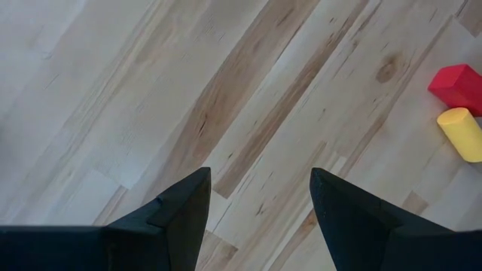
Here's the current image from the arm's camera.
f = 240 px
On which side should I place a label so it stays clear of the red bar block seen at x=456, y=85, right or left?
left
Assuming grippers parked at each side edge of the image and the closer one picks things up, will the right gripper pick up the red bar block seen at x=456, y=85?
yes
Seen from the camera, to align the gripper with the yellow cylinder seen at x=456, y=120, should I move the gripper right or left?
right
